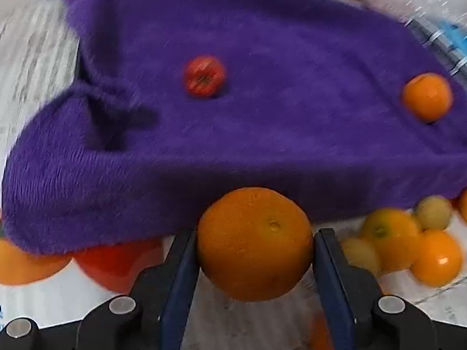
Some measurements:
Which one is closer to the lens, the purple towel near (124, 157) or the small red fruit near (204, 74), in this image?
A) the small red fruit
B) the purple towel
B)
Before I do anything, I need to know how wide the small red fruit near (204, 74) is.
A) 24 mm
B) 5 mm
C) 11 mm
A)
